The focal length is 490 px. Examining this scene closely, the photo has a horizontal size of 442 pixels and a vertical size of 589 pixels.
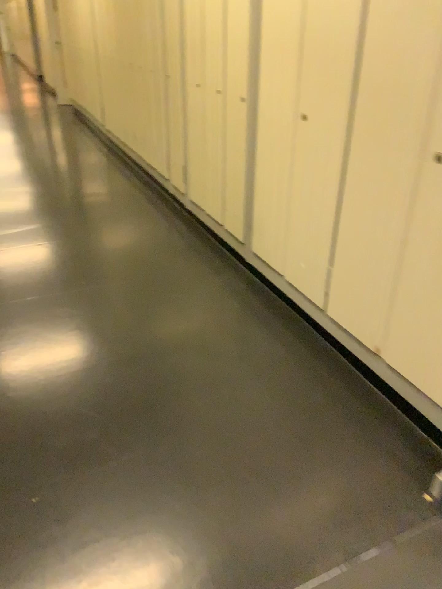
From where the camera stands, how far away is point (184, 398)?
1964mm

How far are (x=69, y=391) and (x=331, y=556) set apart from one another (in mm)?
1155

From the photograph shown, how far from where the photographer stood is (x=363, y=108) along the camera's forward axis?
5.52 feet

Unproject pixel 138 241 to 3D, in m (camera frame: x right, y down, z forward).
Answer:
(-0.56, -0.32, 3.33)

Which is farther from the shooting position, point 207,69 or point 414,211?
point 207,69

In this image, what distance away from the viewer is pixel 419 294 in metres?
1.61

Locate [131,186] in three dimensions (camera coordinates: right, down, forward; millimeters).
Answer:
(-795, -910, 4367)

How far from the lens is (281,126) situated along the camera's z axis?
7.20 ft

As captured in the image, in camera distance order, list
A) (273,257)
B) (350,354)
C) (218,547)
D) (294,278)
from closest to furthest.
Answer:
(218,547) → (350,354) → (294,278) → (273,257)

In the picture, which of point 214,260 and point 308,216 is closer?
point 308,216

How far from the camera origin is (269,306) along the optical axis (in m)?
2.58

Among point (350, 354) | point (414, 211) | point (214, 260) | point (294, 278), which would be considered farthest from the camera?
point (214, 260)

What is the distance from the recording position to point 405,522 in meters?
1.50

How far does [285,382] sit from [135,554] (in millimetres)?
923

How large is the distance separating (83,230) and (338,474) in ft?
8.29

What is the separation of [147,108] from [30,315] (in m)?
2.20

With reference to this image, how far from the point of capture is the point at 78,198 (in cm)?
408

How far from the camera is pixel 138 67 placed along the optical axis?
3.97 metres

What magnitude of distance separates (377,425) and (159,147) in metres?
2.85

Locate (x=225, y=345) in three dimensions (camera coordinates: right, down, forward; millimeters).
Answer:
(26, 267, 2287)

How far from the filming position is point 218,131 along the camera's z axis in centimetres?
281

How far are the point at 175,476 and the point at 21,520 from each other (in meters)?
0.48

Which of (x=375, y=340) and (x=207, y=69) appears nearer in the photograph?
(x=375, y=340)
